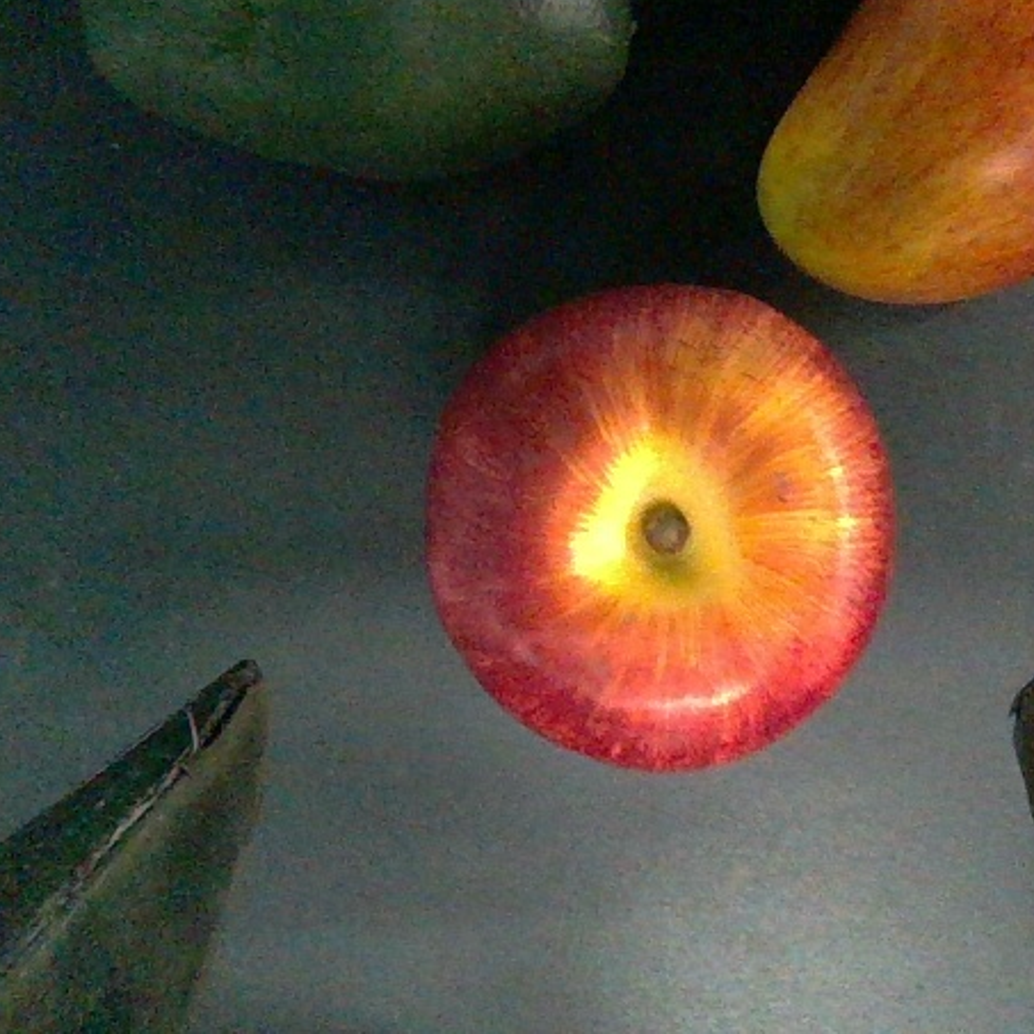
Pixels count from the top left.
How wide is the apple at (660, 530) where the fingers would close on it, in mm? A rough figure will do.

69

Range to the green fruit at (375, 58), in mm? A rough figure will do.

145

